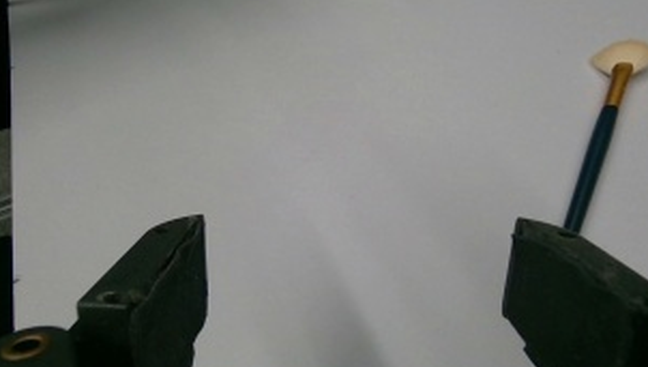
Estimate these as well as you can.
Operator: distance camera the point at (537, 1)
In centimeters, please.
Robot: 29.3
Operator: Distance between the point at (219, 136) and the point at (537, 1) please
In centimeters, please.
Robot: 20.9
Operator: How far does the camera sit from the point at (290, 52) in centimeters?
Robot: 29.7
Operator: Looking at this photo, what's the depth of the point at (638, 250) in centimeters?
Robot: 17.3
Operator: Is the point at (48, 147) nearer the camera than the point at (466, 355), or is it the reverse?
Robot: point at (466, 355)
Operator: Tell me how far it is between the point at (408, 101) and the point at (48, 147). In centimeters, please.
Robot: 20.8
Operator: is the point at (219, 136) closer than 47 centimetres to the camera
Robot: Yes.
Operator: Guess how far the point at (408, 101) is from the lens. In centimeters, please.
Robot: 24.8
